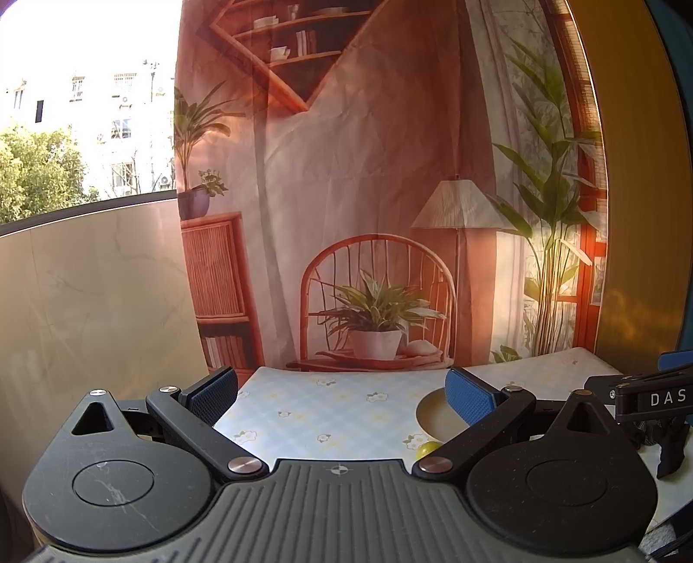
[request] Please tell me the depth of the plate seen at (435, 414) as seen from the camera. (in mm)
[reply] 557 mm
[request] Compute the depth of the marble wall seen at (86, 303) in camera coordinates. (in mm)
[reply] 763 mm
[request] Taking 1000 mm as the threshold, is pixel (405, 134) beyond it from the camera?
[reply] nope
[request] Give me the depth of pixel (453, 323). (in mm)
[reply] 817 mm
[request] farther from camera: pixel (353, 249) than pixel (439, 415)?
[reply] yep
[request] What is the depth value of pixel (455, 335), in mm?
[reply] 827 mm
[request] Check whether the distance from the camera to pixel (231, 147) exceeds 300 mm.
[reply] yep
[request] Could you work out the distance between the marble wall seen at (86, 303) and the plate seen at (435, 414), in mm?
[reply] 984 mm
